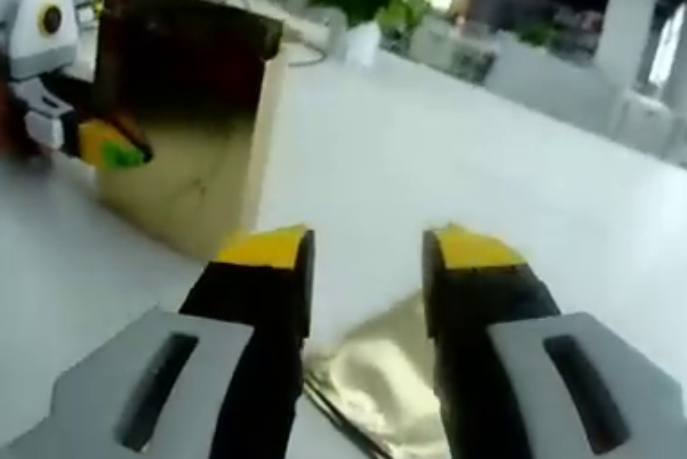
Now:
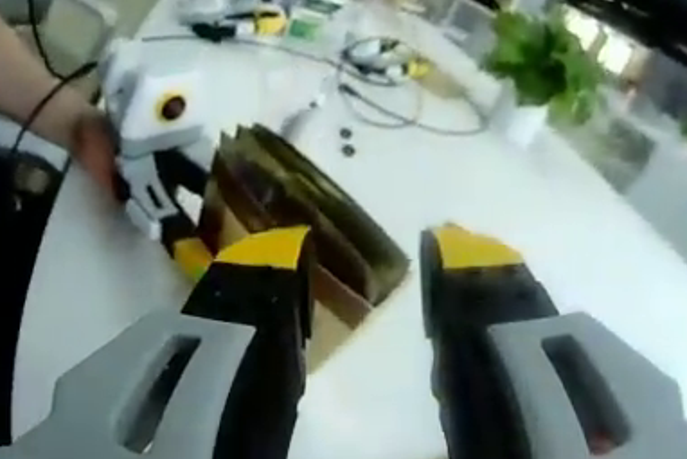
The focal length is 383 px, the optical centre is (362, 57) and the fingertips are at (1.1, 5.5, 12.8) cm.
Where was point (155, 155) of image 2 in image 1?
[41, 77]
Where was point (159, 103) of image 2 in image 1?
[40, 13]
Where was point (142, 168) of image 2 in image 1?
[33, 87]
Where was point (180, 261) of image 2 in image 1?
[85, 147]
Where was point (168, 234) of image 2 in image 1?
[69, 127]
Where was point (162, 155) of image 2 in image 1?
[48, 77]
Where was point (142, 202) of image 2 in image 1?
[40, 108]
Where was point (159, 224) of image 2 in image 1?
[59, 121]
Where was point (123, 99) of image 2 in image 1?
[6, 28]
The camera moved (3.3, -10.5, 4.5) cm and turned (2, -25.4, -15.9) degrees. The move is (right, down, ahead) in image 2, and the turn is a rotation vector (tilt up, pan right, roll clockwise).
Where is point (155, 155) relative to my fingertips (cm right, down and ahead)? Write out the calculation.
In image 1: (41, 77)
Lens distortion: too large to triangulate
Depth ≈ 26.1 cm
Right of the camera ≈ -16.2 cm
Down from the camera ≈ 7.7 cm
Offset = (right, down, depth) - fingertips = (-16.2, 7.7, 26.1) - (1.1, 5.5, 12.8) = (-17.3, 2.2, 13.3) cm
Between the fingers? no
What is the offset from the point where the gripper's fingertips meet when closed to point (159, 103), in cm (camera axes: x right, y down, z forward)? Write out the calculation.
In image 1: (40, 13)
Lens distortion: too large to triangulate
Depth ≈ 24.7 cm
Right of the camera ≈ -14.7 cm
Down from the camera ≈ 3.3 cm
Offset = (right, down, depth) - fingertips = (-14.7, 3.3, 24.7) - (1.1, 5.5, 12.8) = (-15.8, -2.2, 11.9) cm
Between the fingers? no
